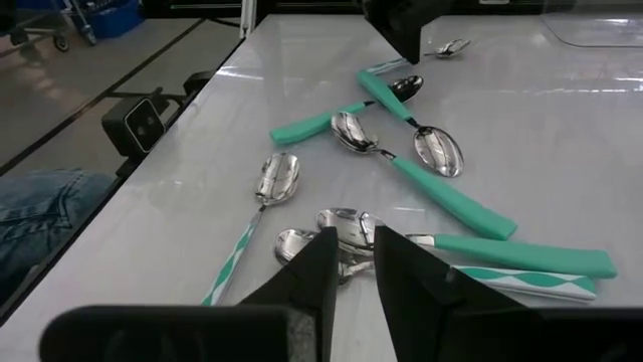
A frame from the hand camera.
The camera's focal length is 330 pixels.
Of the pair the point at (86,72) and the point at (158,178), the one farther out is the point at (86,72).
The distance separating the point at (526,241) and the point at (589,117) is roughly 20 cm.
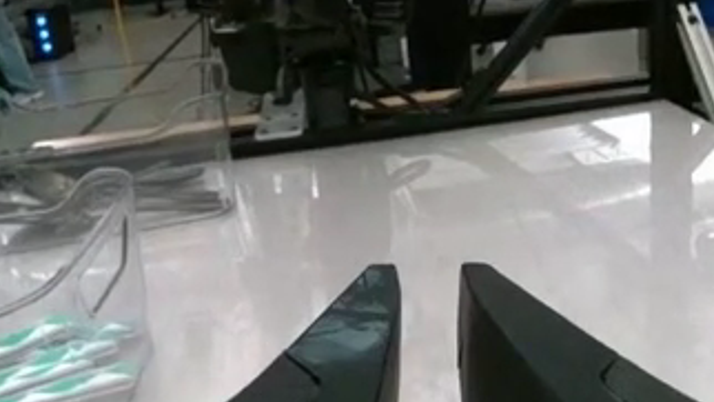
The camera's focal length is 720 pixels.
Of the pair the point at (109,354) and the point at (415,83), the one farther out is the point at (415,83).
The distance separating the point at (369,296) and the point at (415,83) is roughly 77 cm.
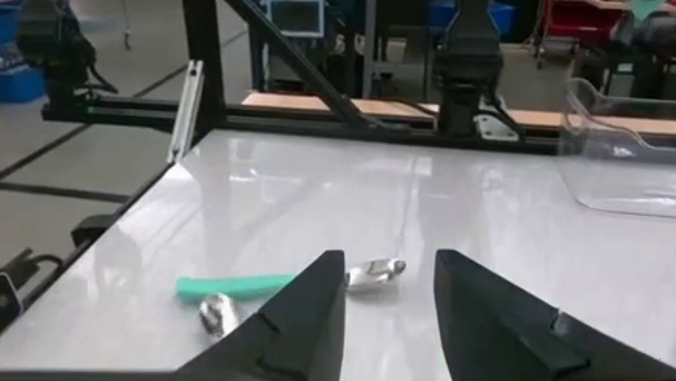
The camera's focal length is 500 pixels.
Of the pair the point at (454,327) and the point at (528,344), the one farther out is the point at (454,327).
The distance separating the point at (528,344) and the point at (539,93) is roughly 341 cm.
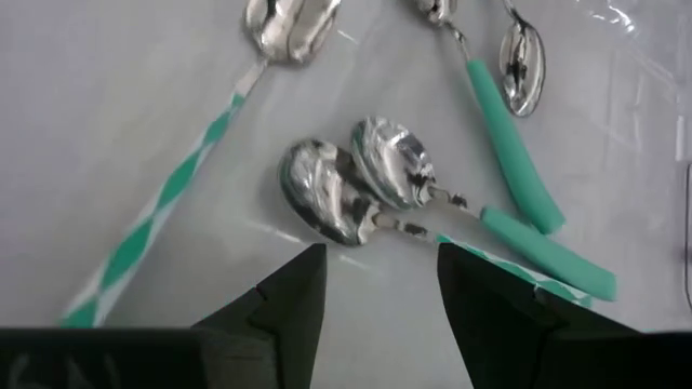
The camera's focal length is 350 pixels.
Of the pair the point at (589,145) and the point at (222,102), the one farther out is the point at (589,145).
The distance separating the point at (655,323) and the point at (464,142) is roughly 19 cm.
